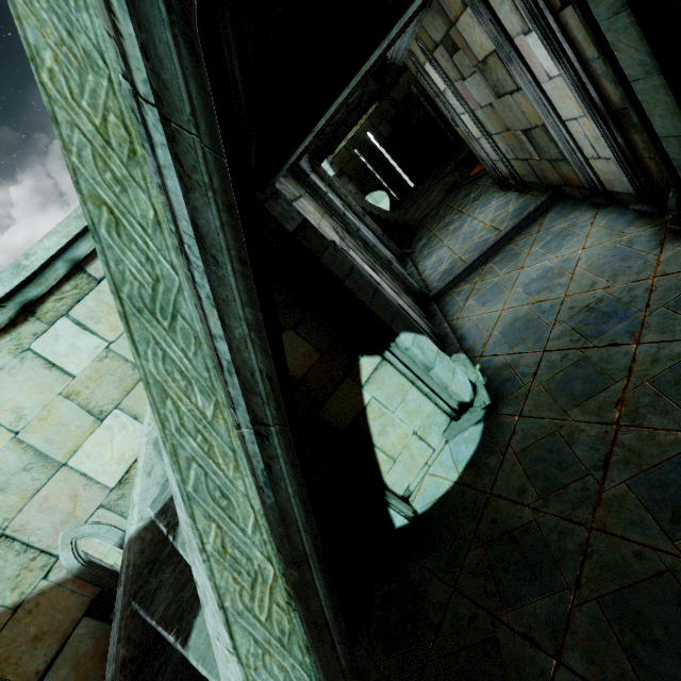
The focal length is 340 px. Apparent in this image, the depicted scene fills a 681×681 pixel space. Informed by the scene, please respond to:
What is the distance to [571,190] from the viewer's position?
5891mm

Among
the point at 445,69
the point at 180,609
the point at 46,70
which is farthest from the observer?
the point at 445,69

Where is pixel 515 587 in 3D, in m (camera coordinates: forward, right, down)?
(2.81, 1.44, 2.04)

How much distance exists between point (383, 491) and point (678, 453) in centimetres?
258

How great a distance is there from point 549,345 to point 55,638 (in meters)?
5.33

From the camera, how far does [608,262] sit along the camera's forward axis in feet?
14.4

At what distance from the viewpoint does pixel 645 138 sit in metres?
3.49

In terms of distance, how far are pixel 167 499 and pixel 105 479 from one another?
3.06 feet

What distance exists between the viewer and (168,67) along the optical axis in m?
0.92

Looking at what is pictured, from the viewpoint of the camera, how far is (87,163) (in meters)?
0.75

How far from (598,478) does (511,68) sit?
5151 millimetres

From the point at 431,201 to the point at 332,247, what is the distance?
36.5 feet

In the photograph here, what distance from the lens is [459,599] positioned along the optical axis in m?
3.07

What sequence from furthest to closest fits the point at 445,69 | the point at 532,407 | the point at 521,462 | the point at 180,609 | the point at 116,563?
the point at 116,563 → the point at 445,69 → the point at 532,407 → the point at 521,462 → the point at 180,609

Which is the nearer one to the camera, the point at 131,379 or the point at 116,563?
the point at 131,379

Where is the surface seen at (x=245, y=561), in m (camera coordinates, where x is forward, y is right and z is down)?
(0.81, -0.23, 0.53)

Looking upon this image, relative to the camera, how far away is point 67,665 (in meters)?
2.36

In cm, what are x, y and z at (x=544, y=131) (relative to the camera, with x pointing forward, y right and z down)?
(520, 311, -319)

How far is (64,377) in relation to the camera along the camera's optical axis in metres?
2.82

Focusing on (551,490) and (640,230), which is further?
(640,230)

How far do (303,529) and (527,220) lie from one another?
23.7 ft

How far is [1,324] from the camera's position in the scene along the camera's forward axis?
8.60 feet

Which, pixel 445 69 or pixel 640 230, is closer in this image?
pixel 640 230
